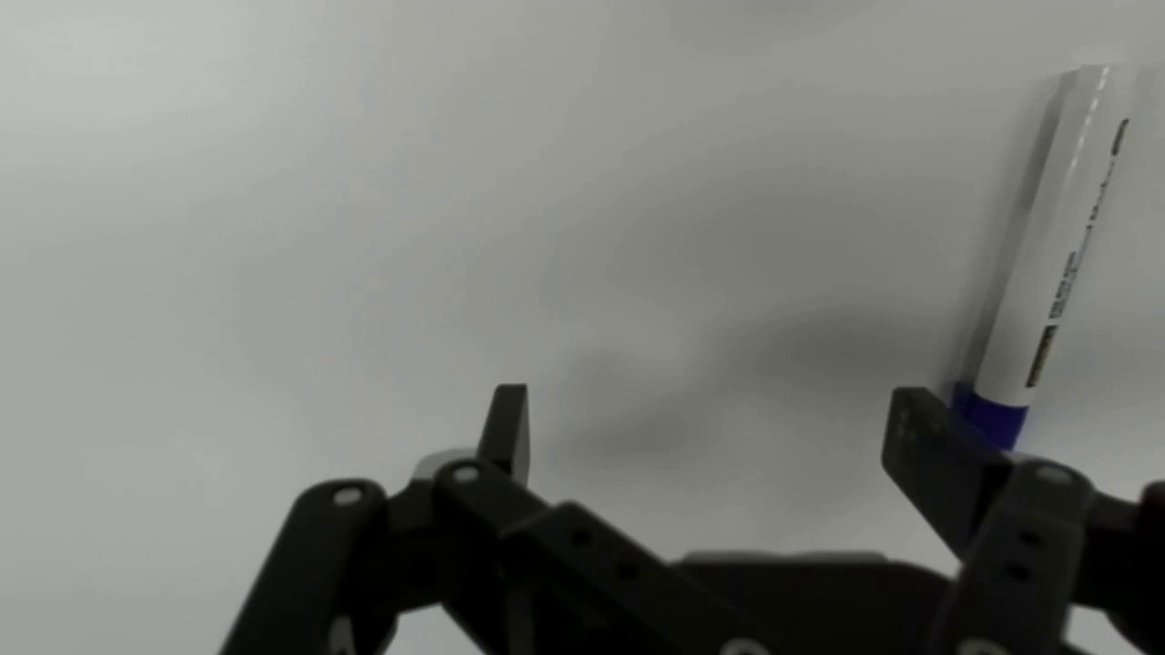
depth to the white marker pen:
0.176 m
